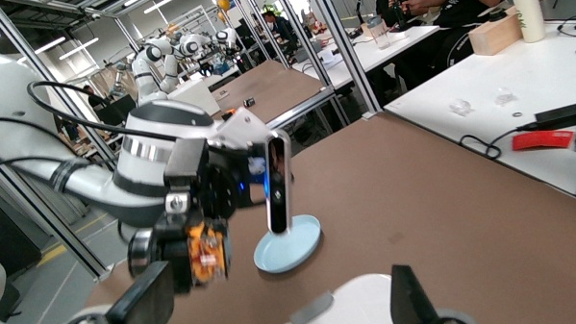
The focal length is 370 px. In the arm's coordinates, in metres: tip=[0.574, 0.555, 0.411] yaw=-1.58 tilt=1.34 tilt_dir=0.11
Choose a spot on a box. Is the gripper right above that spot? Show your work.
Box: at (357, 310)
Spot straight below the gripper: below the picture
Offset right in the picture ≈ -0.058 m
Offset up in the picture ≈ 0.229 m
Picture right, in the arm's axes = (cos(yaw), sin(yaw)) = (cos(-1.58), sin(-1.58)) = (-0.009, -1.000)
Picture up, in the arm's axes = (-sin(yaw), cos(yaw)) = (1.000, -0.009)
Move = offset right × picture right + offset up × picture up = -0.058 × (-0.009, -1.000) + 0.229 × (1.000, -0.009) = (0.230, 0.056) m
Goal = tip + move = (0.574, 0.555) + (0.230, 0.056) = (0.804, 0.611) m
Distance to move = √(0.230² + 0.056²) = 0.237 m
Lined up (within 0.02 m)? 0.237 ≥ 0.02, so no
